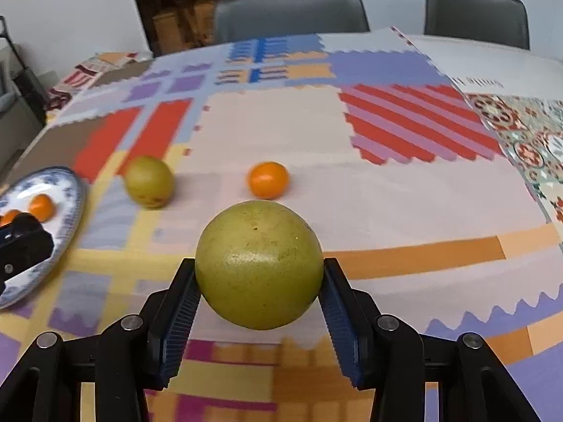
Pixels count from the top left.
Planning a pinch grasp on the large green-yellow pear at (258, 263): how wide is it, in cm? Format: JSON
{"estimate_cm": 5}
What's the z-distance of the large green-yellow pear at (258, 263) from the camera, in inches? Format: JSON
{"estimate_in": 4}
